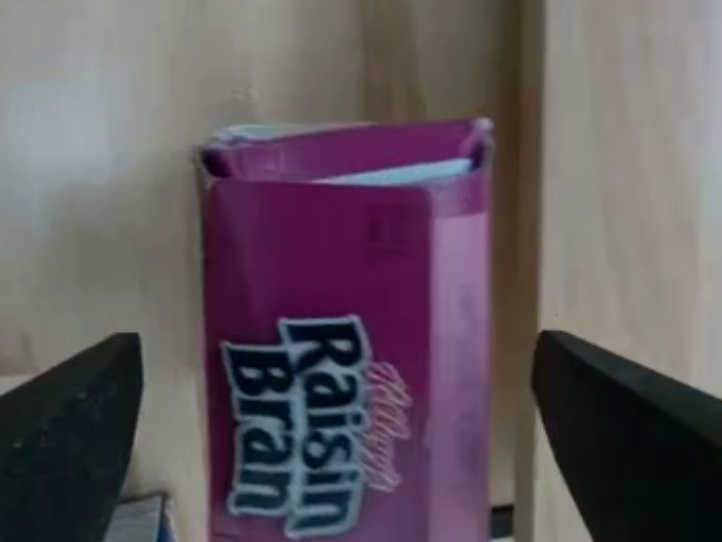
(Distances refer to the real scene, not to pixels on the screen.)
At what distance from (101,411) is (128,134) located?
0.406 feet

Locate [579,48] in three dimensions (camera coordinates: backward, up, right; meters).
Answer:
(-0.169, 0.055, 0.053)

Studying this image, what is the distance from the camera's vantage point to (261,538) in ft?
0.289

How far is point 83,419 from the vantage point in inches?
3.08

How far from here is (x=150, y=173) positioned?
19.2 centimetres

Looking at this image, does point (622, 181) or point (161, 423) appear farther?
point (161, 423)

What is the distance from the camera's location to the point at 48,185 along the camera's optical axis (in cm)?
18.5

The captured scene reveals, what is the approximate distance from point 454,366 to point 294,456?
0.078 ft

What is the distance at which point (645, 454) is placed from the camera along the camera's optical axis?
84mm

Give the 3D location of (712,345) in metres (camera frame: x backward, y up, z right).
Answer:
(-0.194, -0.020, 0.096)

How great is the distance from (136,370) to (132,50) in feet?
0.389

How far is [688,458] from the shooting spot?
0.077m

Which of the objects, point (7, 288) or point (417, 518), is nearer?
point (417, 518)

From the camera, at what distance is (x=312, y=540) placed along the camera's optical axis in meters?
0.088

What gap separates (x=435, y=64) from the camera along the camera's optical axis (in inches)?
8.10

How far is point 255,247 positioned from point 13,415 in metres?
0.034

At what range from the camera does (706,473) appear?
7.5 centimetres

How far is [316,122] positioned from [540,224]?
7.2 cm

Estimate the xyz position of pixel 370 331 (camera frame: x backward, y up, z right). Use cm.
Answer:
(-8.4, -0.7, 0.1)

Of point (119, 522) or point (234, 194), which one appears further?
point (119, 522)

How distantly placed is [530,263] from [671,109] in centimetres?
5.2

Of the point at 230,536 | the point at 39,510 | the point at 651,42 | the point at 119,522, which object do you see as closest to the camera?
the point at 39,510

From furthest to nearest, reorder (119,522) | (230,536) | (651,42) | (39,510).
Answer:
(119,522)
(651,42)
(230,536)
(39,510)
